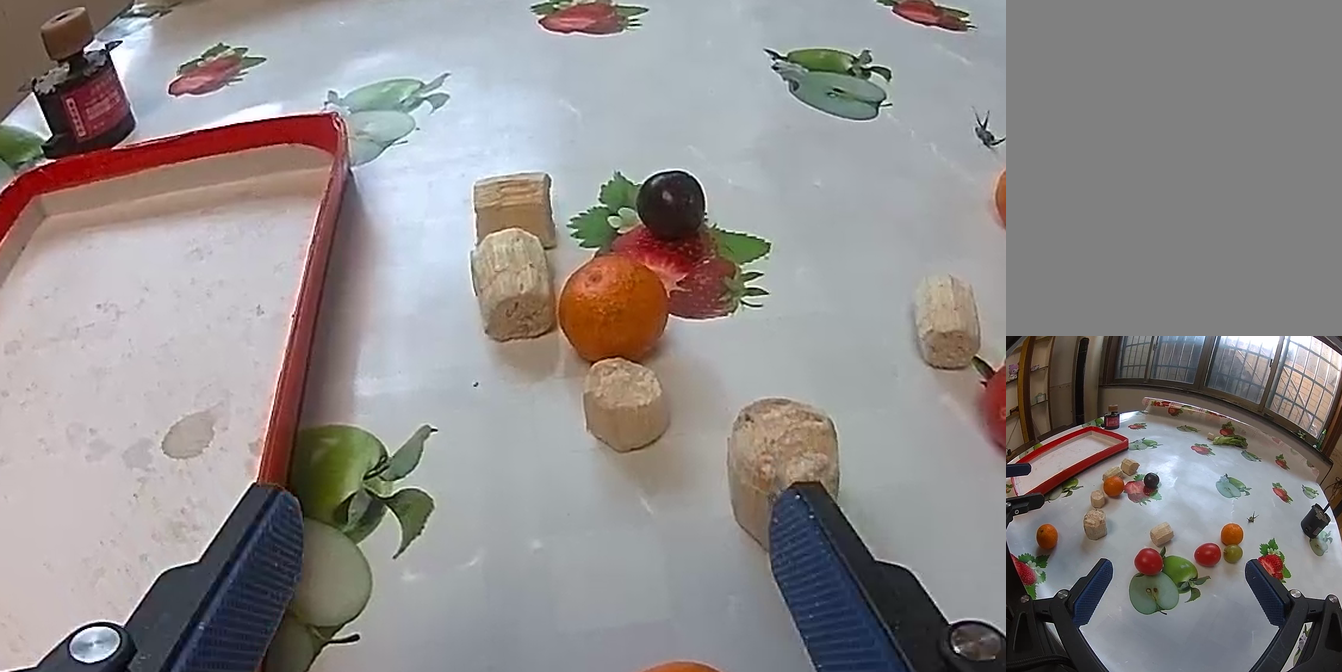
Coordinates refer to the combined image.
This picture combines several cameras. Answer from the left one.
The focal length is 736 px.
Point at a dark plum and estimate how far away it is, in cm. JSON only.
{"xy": [672, 202], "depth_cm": 28.3}
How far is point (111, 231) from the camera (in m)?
0.33
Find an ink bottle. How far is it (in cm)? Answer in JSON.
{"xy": [83, 87], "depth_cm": 37.8}
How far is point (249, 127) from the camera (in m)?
0.34
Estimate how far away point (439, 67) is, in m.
0.43
